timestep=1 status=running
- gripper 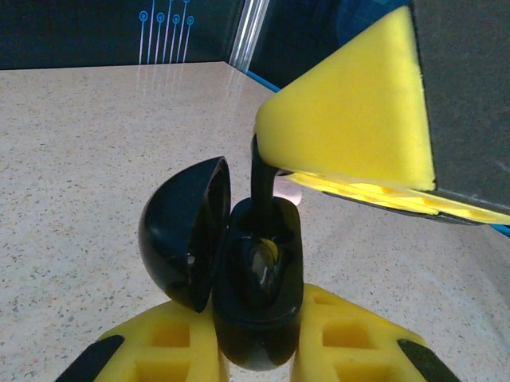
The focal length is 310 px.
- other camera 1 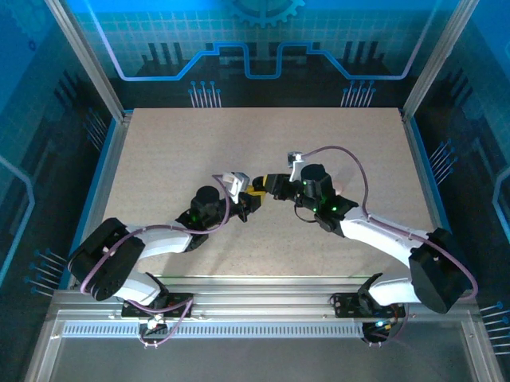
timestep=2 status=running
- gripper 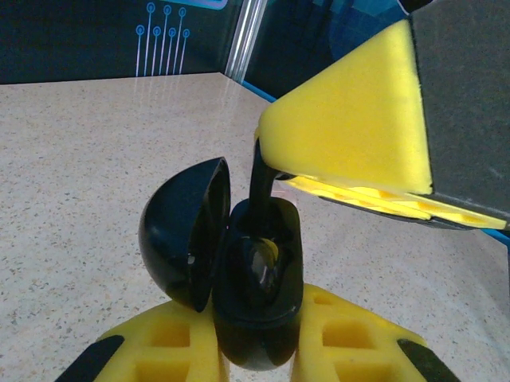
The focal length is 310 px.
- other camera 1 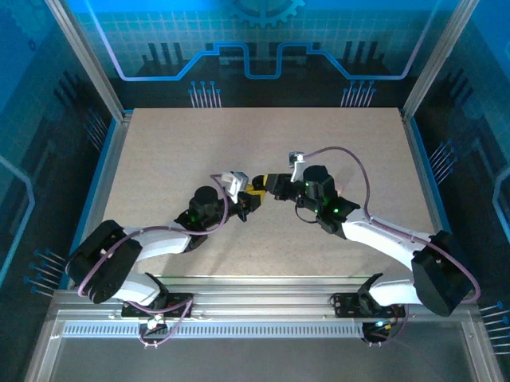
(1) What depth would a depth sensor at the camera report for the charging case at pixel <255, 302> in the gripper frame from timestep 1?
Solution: ~62 millimetres
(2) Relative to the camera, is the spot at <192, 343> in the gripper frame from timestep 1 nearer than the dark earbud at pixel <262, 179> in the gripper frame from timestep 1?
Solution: Yes
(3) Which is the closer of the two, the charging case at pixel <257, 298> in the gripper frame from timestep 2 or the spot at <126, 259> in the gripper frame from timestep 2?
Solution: The charging case at pixel <257, 298> in the gripper frame from timestep 2
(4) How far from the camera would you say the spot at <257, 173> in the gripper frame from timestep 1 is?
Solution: ~81 millimetres
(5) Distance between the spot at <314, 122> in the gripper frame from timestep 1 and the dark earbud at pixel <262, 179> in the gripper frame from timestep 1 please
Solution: ~22 millimetres
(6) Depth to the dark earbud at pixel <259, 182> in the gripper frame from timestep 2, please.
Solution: ~83 millimetres
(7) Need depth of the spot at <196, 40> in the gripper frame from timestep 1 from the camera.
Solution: ~672 millimetres
